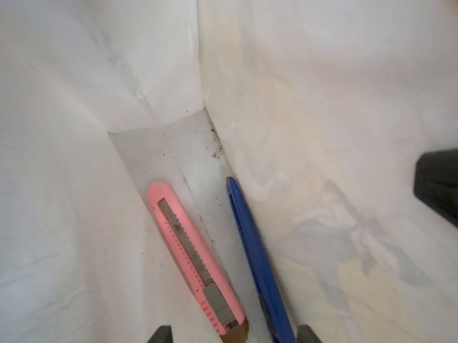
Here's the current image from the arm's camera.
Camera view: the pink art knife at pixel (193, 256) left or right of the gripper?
left
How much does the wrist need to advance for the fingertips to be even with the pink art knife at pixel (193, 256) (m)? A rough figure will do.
0.11 m
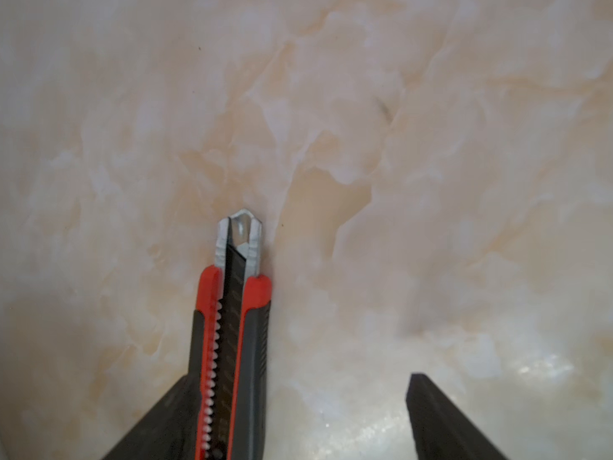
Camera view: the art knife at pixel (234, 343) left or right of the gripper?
left
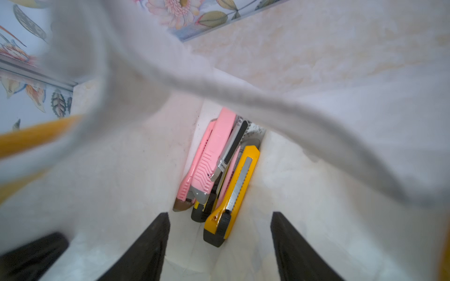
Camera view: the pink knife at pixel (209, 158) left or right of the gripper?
left
